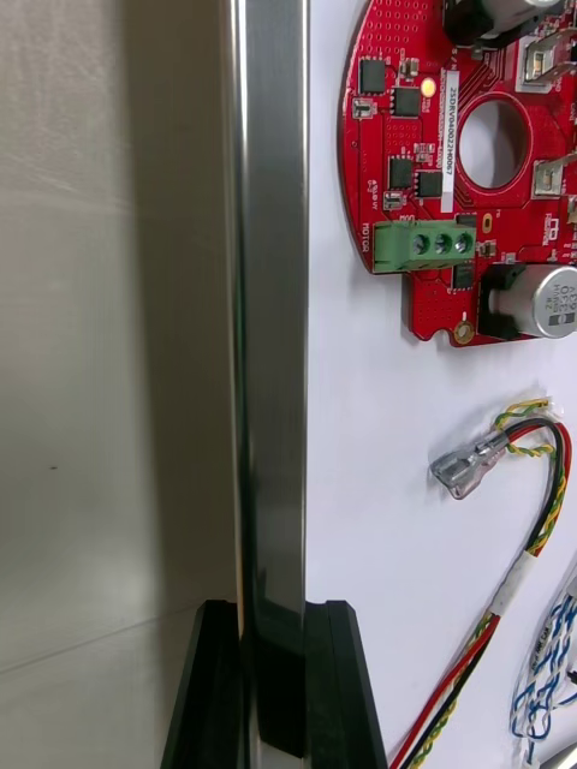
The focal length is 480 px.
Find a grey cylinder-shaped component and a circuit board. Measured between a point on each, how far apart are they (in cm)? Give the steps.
Grey cylinder-shaped component: at (540, 300), depth ≈ 12.2 cm
Circuit board: at (420, 145), depth ≈ 11.5 cm
Gap in the image plane ≈ 5.0 cm
Depth gap = 12.2 − 11.5 = 0.7 cm
Total distance = √(gap in the image plane² + depth gap²) = √(5.0² + 0.7²) = 5.0 cm
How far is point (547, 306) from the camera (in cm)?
12.4
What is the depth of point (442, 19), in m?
0.11
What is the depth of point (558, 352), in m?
0.16
